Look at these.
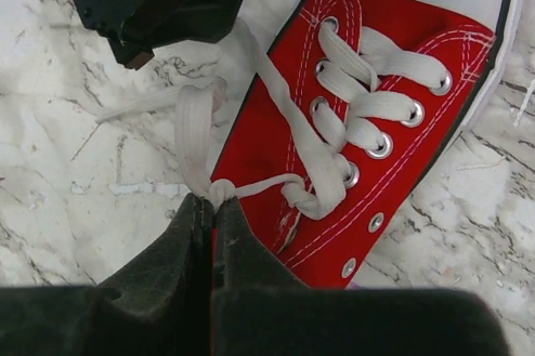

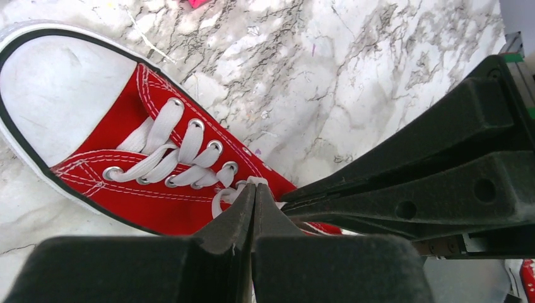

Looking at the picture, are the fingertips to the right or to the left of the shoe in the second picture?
Right
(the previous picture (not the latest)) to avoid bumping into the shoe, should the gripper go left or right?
Left
